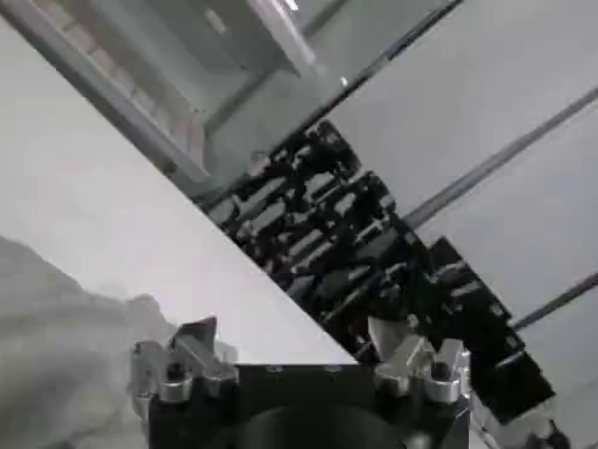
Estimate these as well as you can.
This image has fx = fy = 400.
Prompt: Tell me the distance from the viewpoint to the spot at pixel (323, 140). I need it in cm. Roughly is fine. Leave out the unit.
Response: 123

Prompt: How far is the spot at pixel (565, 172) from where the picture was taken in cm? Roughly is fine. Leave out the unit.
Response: 212

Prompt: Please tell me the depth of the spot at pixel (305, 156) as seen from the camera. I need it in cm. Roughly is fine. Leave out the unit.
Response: 122

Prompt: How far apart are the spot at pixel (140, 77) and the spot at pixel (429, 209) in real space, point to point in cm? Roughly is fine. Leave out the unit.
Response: 148

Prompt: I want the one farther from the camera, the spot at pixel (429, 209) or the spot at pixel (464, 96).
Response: spot at pixel (429, 209)

